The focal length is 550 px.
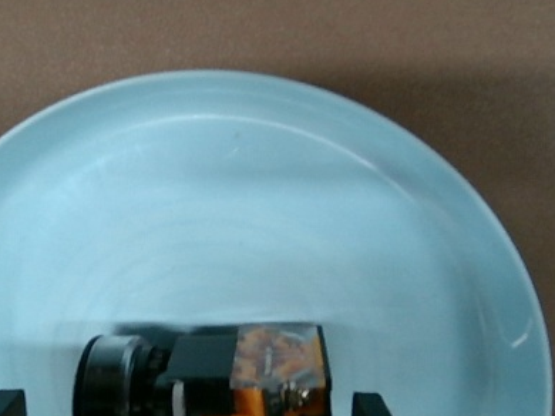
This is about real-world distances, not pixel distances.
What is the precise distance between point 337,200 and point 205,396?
0.208 feet

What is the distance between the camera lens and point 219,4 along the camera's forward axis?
15.1 centimetres

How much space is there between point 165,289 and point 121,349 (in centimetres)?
2.3

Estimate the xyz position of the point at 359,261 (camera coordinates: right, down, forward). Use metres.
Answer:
(0.023, 0.015, 0.160)

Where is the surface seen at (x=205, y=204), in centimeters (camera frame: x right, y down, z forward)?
(-2.1, -0.1, 15.7)

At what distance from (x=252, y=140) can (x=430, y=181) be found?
48 millimetres

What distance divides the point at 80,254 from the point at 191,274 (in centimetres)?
3.4

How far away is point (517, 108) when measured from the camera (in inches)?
6.22

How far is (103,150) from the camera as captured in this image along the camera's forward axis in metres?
0.151

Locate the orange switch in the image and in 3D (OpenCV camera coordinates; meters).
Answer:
[242,405], at (-0.009, 0.049, 0.137)

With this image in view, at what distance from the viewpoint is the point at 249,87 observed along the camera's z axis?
141 mm

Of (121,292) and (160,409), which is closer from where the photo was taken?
(160,409)

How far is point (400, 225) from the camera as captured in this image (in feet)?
0.513

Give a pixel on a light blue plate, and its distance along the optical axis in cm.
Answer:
(221, 208), 15.7 cm

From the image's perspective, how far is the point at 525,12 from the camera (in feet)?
0.502

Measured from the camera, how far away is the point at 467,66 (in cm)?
15.6

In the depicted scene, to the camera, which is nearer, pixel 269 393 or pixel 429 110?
pixel 269 393

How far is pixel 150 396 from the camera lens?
14.0 cm

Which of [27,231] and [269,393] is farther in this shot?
[27,231]
